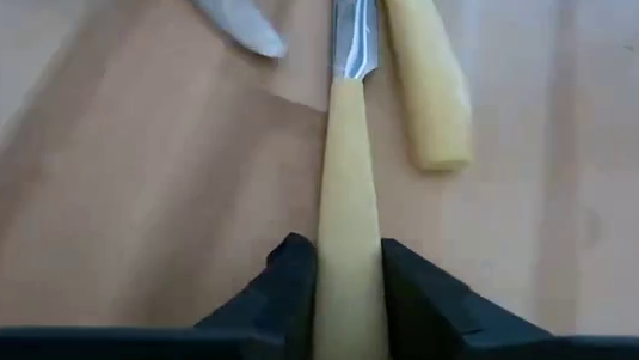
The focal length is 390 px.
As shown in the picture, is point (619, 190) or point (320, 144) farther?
point (619, 190)

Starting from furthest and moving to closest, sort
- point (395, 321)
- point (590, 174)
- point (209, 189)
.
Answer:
point (590, 174) > point (209, 189) > point (395, 321)

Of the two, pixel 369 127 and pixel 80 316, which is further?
pixel 369 127

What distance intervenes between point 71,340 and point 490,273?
0.12 metres

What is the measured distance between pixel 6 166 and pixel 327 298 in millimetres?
92

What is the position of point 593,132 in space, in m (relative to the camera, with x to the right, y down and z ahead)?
(0.103, -0.018, 0.147)

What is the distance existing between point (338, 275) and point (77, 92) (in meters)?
0.09

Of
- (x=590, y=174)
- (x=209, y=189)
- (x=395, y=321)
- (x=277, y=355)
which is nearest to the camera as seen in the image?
(x=277, y=355)

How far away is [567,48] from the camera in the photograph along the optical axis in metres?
0.16

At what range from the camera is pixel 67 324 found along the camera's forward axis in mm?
92

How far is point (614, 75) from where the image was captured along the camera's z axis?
16.0 centimetres

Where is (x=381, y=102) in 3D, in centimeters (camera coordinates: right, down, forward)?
(2.0, -2.5, 12.8)

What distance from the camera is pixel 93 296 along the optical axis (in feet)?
0.31

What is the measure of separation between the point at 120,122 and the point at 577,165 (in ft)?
0.51

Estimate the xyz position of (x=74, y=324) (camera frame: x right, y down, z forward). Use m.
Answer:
(-0.060, 0.036, 0.092)

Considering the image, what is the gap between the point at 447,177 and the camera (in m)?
0.13

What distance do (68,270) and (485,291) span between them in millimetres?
117

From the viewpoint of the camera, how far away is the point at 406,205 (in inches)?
4.71

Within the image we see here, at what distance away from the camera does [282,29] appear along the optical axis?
13.2 cm

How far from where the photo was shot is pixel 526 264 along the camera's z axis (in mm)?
123

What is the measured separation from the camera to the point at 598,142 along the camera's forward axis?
0.479 ft

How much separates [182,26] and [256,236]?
0.242 ft
